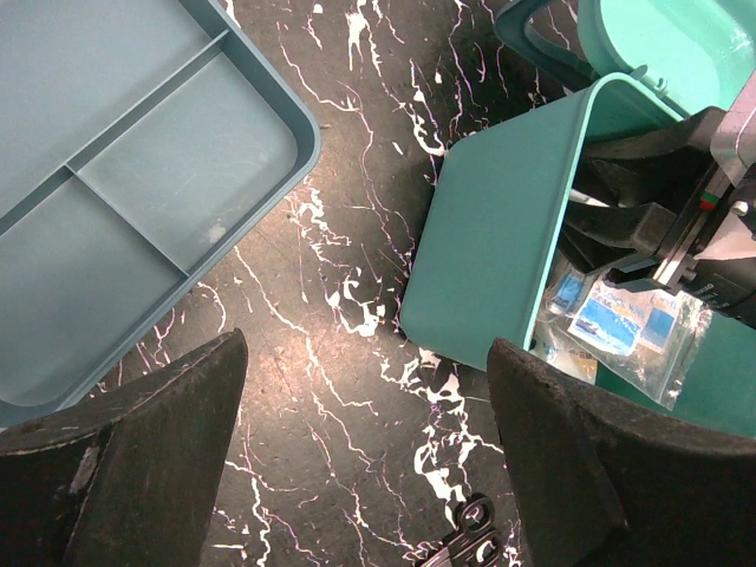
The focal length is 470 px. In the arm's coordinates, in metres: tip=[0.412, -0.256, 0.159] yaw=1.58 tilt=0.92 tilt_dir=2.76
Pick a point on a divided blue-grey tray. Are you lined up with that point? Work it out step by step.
Divided blue-grey tray: pixel (154, 136)
Going straight down, the gripper lands at: (261, 309)
Error right in the picture ≈ -0.057 m
Error up in the picture ≈ 0.094 m
Picture right, in the arm's axes = (cos(yaw), sin(yaw)) = (cos(1.58), sin(1.58)) = (-0.009, 1.000)
Picture up, in the arm's axes = (-sin(yaw), cos(yaw)) = (-1.000, -0.009)
Move = error right * picture right + error up * picture up = -0.057 * (-0.009, 1.000) + 0.094 * (-1.000, -0.009) = (-0.093, -0.058) m
Target = tip + move = (0.412, -0.256) + (-0.093, -0.058) = (0.319, -0.314) m
Distance to move = sqrt((-0.093)^2 + (-0.058)^2) = 0.110 m
Lined up (within 0.02 m)? 0.110 >= 0.02, so no
